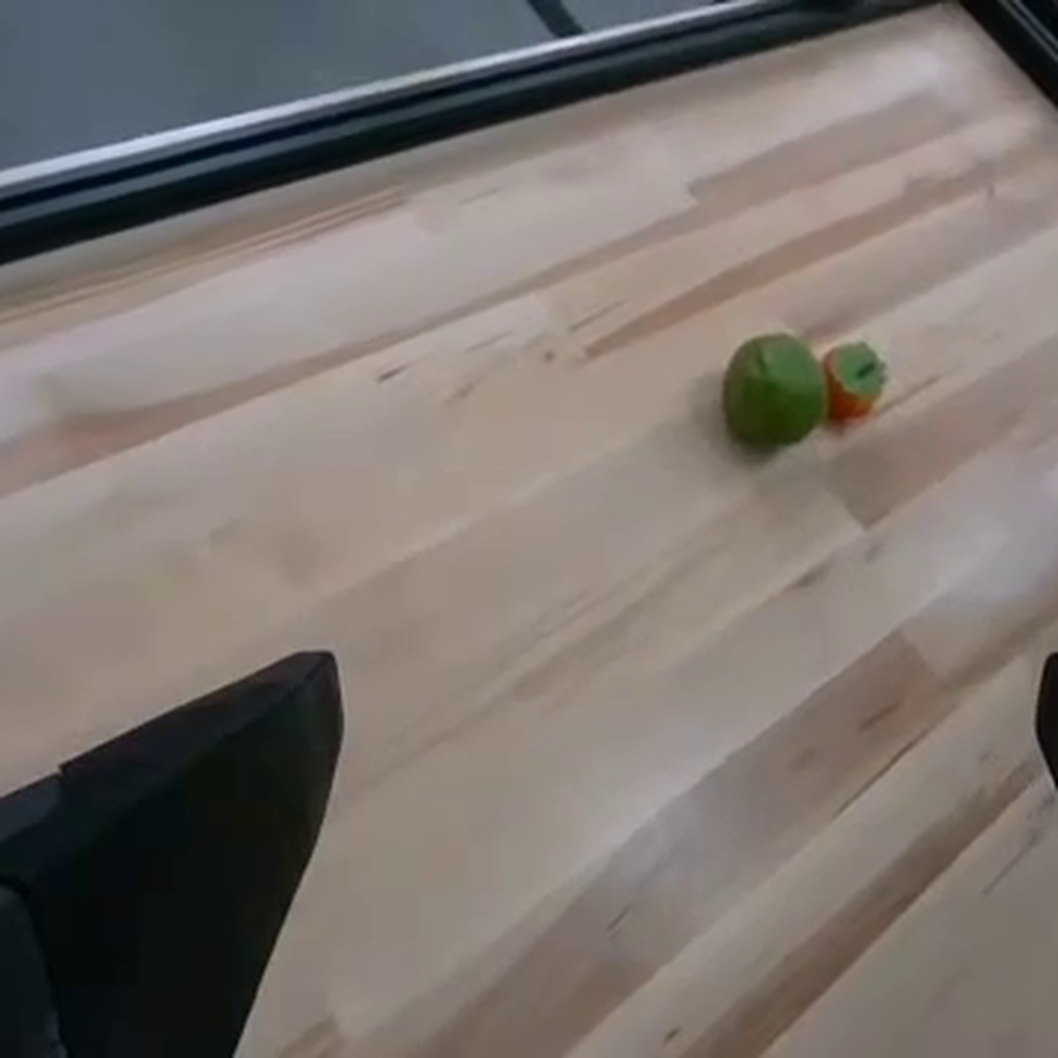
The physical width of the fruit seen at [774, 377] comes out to 4.4 centimeters.
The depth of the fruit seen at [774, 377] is 41.6 centimeters.
